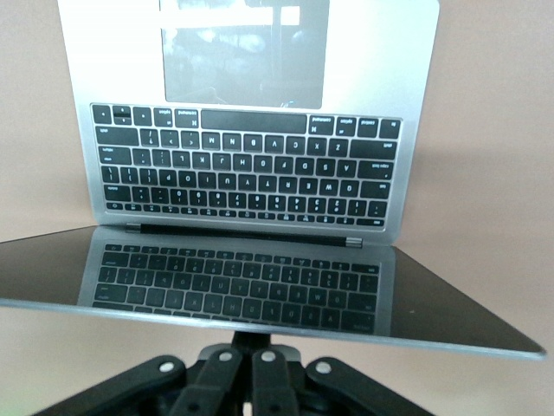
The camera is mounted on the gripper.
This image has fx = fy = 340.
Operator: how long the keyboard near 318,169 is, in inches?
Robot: Looks like 10.6 inches.
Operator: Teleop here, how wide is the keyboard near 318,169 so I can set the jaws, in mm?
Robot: Around 100 millimetres across.
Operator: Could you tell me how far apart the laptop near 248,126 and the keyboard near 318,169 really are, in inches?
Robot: Somewhere around 2.9 inches.
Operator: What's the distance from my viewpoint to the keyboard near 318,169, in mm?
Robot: 304 millimetres or so.
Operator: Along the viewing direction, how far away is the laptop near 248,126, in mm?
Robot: That's 294 millimetres.
